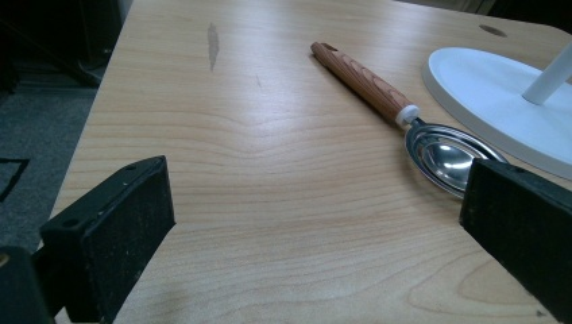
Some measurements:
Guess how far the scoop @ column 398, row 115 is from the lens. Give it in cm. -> 21 centimetres, roughly.
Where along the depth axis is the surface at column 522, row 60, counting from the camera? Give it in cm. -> The depth is 41 centimetres.
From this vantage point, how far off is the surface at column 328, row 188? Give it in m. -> Somewhere near 0.16 metres.
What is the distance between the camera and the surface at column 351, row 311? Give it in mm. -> That's 118 millimetres.
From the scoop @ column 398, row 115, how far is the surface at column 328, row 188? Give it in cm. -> Looks like 9 centimetres.
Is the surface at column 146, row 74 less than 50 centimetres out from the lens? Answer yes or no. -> yes
